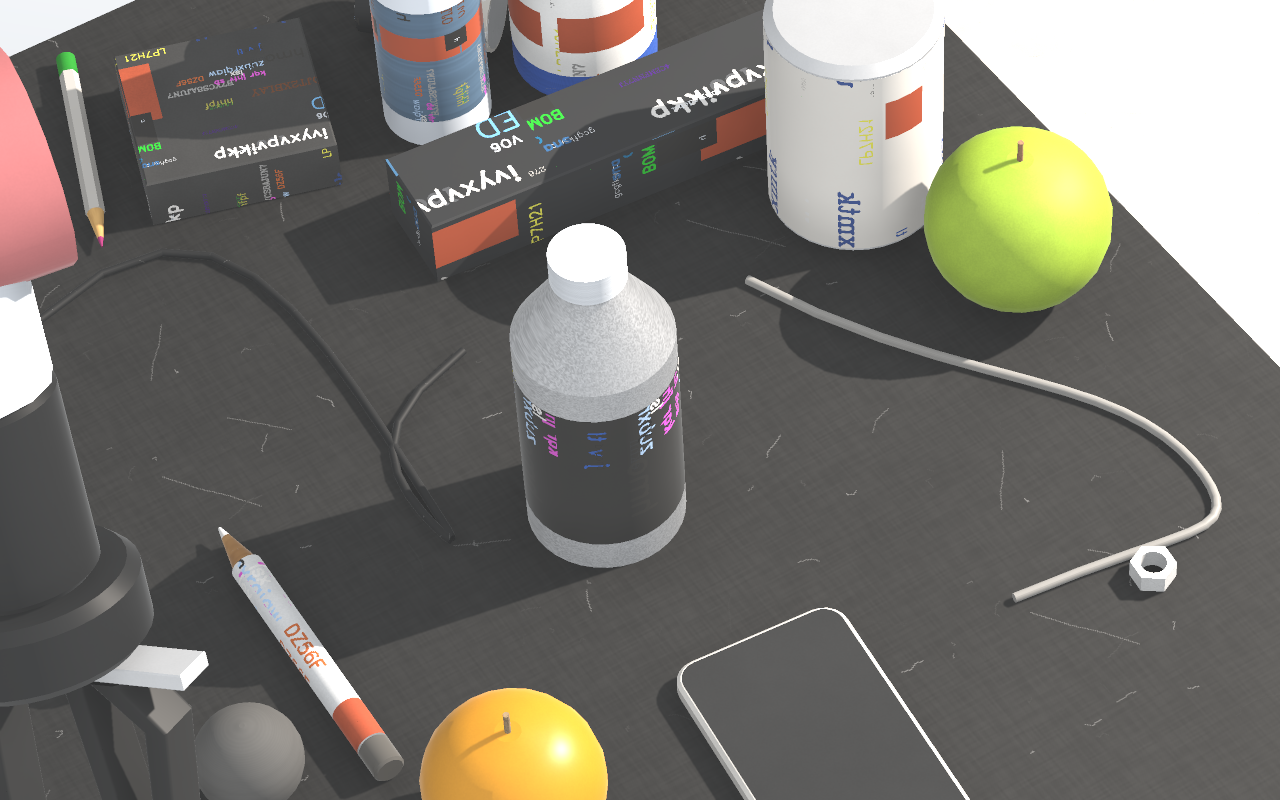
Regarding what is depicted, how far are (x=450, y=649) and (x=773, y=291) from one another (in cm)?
22.2

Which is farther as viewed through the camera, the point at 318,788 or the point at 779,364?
the point at 779,364

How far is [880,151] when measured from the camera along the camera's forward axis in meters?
1.764

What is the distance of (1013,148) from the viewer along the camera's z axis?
175.0 cm

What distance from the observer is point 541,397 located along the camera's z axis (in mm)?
1640

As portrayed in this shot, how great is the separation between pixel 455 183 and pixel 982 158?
0.223m

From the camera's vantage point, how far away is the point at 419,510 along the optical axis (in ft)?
5.670

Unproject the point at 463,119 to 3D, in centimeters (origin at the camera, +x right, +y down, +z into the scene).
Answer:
(-7.6, -12.1, 185.6)

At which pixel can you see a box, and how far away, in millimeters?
(227, 121), 1843 millimeters

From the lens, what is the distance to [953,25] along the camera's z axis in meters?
2.772

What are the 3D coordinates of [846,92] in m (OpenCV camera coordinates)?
(0.083, -0.124, 1.736)

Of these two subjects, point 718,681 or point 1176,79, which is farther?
point 1176,79

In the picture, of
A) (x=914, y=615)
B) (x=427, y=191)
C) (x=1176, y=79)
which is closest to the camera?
(x=914, y=615)

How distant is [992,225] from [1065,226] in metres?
0.030

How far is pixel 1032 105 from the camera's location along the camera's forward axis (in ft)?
8.932

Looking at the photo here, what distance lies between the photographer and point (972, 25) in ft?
9.092

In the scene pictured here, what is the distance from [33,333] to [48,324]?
16.80 inches

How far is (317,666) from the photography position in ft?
5.471
